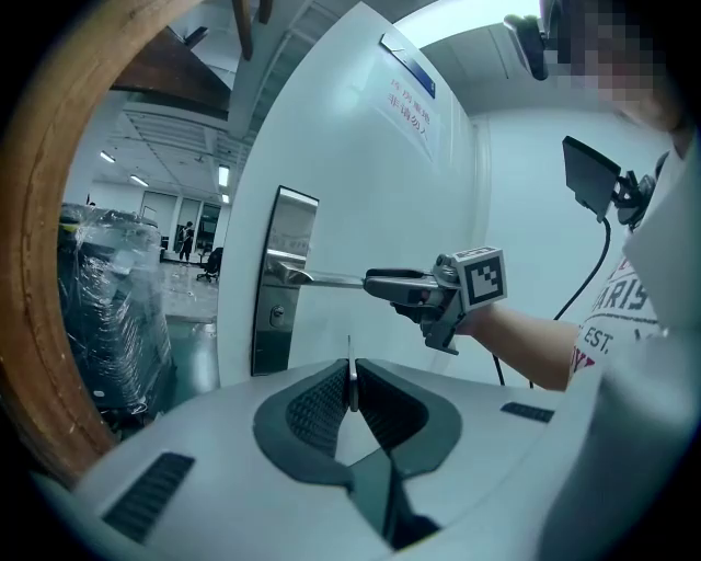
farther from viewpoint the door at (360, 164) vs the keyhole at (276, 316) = The door
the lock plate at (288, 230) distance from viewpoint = 0.24 m
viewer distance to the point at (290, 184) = 0.23 m
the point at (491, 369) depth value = 0.59 m
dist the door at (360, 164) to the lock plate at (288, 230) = 0.21 m
